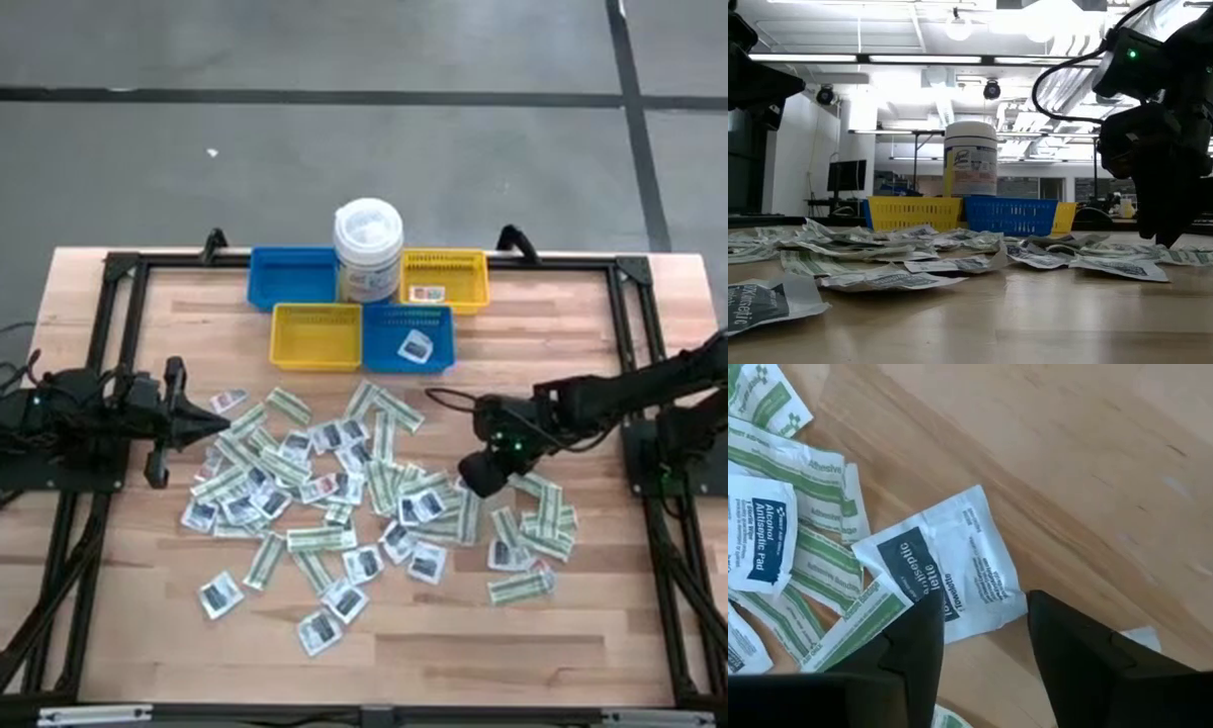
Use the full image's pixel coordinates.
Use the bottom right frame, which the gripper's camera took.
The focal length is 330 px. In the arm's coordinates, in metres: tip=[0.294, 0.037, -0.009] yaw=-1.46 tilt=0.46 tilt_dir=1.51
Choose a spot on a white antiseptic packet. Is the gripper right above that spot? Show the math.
White antiseptic packet: at (944, 570)
Where the gripper would land: (996, 595)
Gap right in the image ≈ -0.020 m
Gap up in the image ≈ 0.006 m
Image right, in the arm's axes = (cos(yaw), sin(yaw)) = (cos(-1.46), sin(-1.46)) = (0.111, -0.994)
Image up, in the arm's axes = (-sin(yaw), cos(yaw)) = (0.994, 0.111)
Move = gap right × image right + gap up × image up = -0.020 × (0.111, -0.994) + 0.006 × (0.994, 0.111) = (0.004, 0.021) m
New position = tip + move = (0.294, 0.037) + (0.004, 0.021) = (0.298, 0.058) m
Length of the move = √(0.004² + 0.021²) = 0.021 m
Lined up (within 0.02 m)? 0.021 ≥ 0.02, so no
